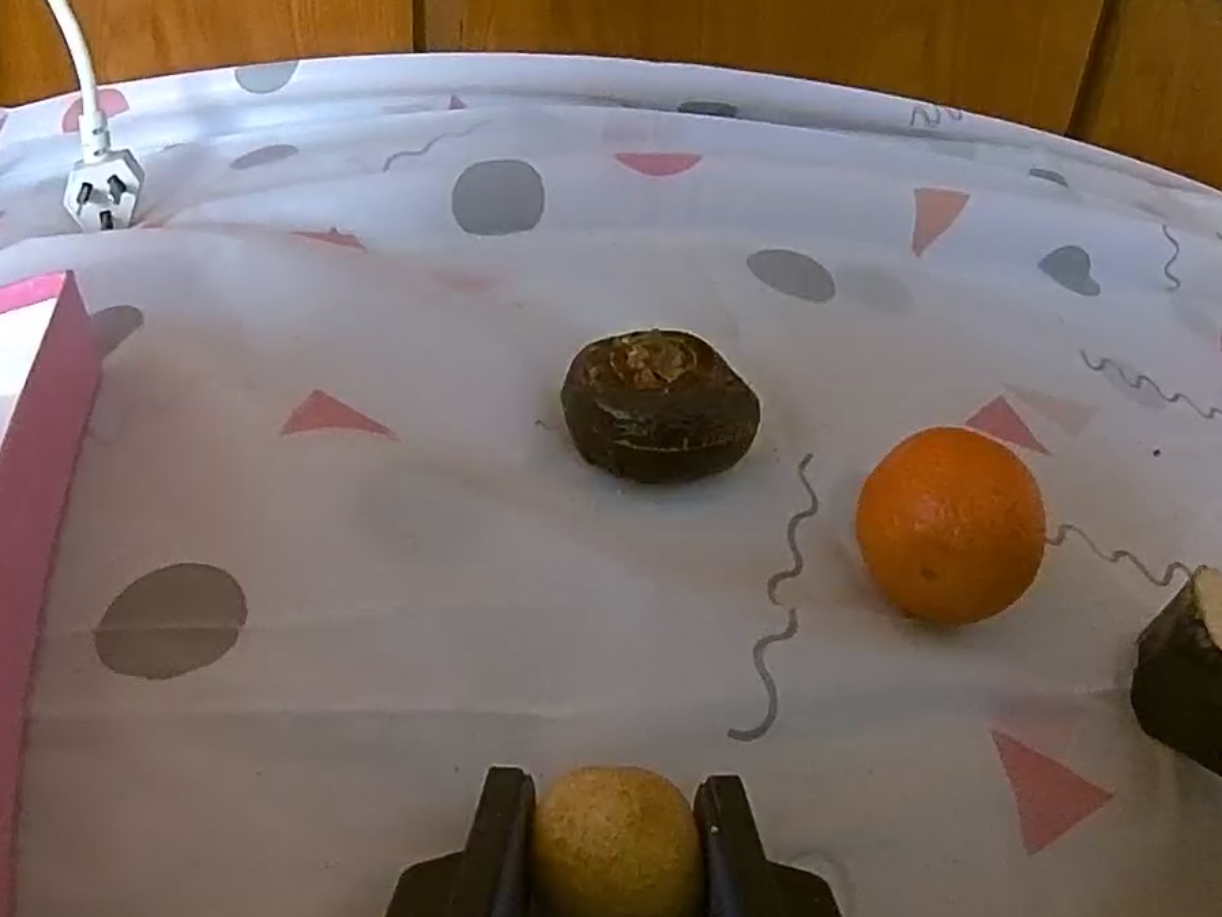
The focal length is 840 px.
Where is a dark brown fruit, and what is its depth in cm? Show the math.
Pixel: (657, 405)
Edges: (563, 406), (759, 406)
Size in the image = 759 - 563 = 196 px
Actual size: about 4.3 cm
Depth = focal length * actual size / size in the image = 840 * 4.3 / 196 = 18.4 cm
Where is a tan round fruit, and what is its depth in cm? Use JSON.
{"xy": [619, 872], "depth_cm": 10.1}
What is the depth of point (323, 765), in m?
0.12
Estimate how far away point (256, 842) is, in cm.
11.4
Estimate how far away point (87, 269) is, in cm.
21.1
